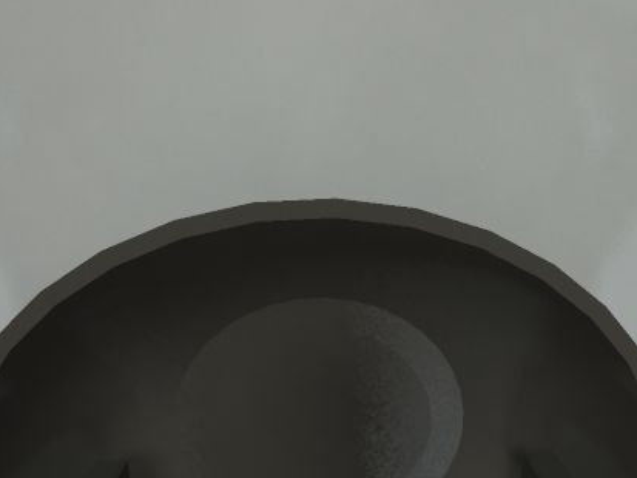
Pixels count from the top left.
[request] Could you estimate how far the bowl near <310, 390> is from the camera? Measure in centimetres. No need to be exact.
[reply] 13 cm
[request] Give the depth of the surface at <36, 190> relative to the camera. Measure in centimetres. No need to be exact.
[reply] 12 cm
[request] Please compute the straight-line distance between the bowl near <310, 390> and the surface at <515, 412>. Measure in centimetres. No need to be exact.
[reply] 5 cm
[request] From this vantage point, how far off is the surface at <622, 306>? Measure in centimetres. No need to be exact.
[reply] 12 cm
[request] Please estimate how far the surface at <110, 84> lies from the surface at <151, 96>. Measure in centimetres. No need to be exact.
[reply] 1 cm
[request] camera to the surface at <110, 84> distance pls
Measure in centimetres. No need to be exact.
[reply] 11 cm
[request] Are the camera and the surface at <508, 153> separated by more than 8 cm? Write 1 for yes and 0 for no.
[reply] 1
